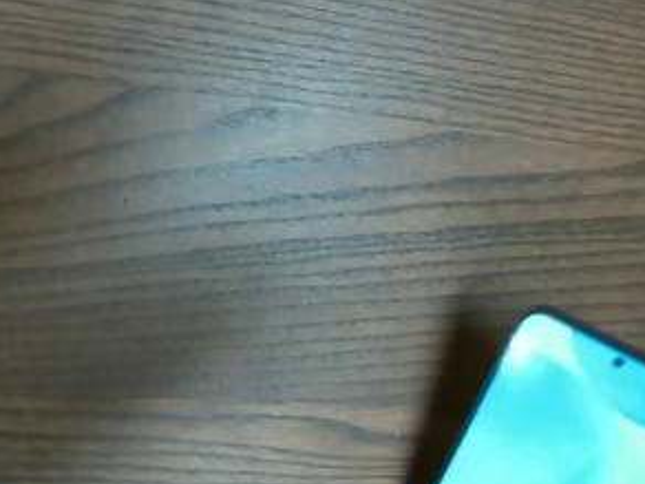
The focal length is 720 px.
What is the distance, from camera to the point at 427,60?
0.297m

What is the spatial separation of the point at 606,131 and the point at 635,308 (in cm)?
8.4

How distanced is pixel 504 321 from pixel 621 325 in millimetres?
61

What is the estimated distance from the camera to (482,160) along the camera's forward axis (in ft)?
1.007

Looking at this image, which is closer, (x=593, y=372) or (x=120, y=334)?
(x=593, y=372)

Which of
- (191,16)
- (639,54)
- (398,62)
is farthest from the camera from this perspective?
(639,54)

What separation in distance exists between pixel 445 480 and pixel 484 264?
0.307ft

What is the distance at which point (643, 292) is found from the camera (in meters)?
0.332

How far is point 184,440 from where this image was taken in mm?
286

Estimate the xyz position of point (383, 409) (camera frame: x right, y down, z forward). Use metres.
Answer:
(0.026, 0.073, 0.306)

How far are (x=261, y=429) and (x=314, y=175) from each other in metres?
0.106

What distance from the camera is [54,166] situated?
10.49 inches

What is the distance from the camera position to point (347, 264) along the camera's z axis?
0.973 feet

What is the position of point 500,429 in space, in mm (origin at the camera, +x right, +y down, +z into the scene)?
(67, 71, 267)

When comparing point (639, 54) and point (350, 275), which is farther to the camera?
point (639, 54)

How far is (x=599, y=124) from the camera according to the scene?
0.319 meters

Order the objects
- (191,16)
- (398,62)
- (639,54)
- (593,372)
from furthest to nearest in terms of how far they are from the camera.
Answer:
(639,54) → (398,62) → (191,16) → (593,372)

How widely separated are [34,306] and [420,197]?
158 millimetres

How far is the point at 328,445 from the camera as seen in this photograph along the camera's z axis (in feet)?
0.988

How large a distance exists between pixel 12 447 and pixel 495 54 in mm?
249

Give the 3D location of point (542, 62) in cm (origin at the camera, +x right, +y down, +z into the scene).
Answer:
(9.4, -7.6, 31.0)

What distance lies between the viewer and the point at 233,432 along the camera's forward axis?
0.954ft

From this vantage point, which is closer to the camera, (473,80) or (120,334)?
(120,334)
